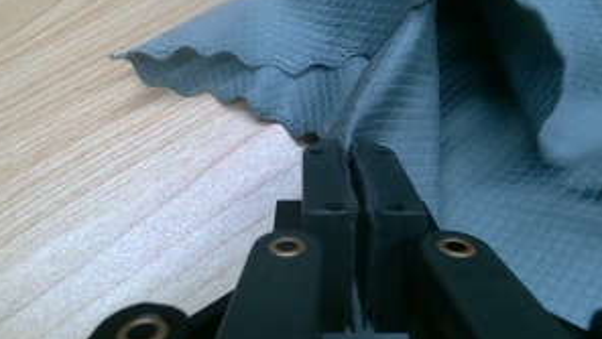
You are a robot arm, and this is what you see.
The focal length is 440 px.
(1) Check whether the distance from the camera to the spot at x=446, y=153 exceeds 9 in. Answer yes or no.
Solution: no
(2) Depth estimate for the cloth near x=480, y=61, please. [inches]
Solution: 4.9 in
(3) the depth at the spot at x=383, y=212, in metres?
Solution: 0.075 m
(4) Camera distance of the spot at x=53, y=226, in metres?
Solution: 0.123 m
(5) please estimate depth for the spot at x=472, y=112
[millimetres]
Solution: 121 mm
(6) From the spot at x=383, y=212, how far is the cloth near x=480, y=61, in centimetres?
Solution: 7.4 cm
